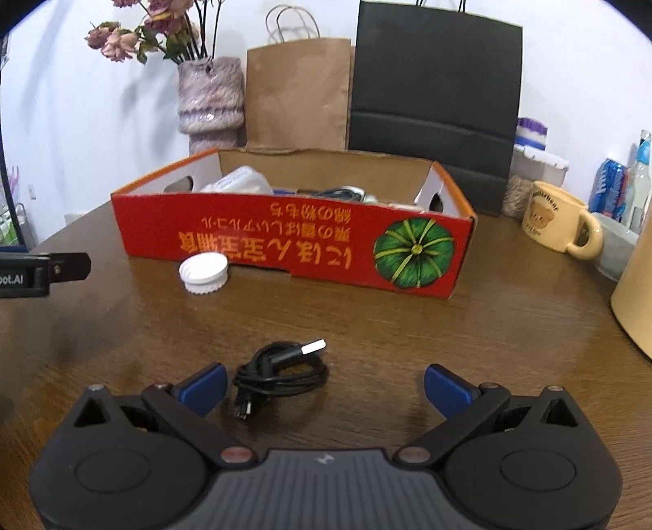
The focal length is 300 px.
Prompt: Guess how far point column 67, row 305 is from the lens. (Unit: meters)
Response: roughly 0.20 m

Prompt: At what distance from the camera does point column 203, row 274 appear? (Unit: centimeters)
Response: roughly 22 cm

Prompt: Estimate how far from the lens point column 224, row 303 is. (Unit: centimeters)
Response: roughly 22 cm

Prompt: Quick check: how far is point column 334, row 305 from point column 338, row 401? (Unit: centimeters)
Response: roughly 8 cm

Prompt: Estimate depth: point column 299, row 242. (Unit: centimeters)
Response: roughly 23 cm

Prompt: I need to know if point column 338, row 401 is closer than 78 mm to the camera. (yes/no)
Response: no

